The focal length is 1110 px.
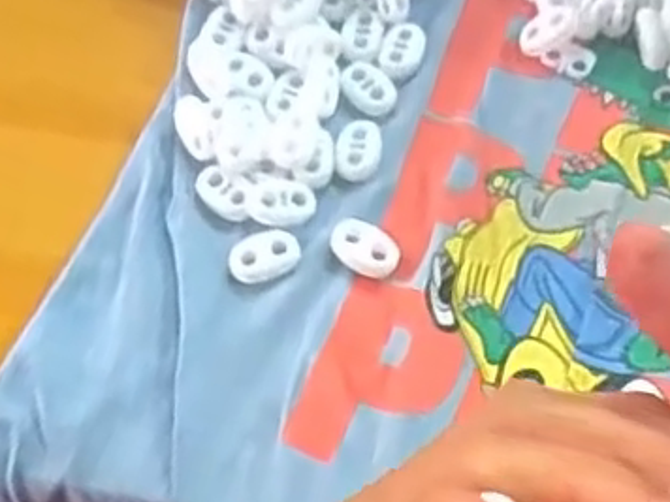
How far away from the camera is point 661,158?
1.203ft

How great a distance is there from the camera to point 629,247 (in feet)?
0.730

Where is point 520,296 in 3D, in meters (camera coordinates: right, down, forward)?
(0.058, 0.014, 0.348)

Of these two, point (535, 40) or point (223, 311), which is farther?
point (535, 40)

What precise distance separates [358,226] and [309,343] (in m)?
0.042

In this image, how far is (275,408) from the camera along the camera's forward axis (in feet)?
1.095

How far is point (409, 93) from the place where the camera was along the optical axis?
38.4cm

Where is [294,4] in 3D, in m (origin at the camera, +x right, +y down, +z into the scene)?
(-0.014, -0.087, 0.393)

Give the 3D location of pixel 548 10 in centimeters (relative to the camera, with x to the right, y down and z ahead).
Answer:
(7.5, -8.5, 38.9)

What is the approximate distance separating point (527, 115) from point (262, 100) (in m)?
0.091

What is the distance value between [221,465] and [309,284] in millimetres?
64

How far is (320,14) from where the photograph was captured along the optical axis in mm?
396

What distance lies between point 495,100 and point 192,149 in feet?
0.345

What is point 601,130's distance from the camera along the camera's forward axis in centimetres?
37.4

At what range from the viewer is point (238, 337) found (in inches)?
13.55

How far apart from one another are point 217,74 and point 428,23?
77 mm

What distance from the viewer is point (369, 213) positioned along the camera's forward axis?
0.364m

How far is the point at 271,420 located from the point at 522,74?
0.151 meters

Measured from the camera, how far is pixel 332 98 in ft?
1.248
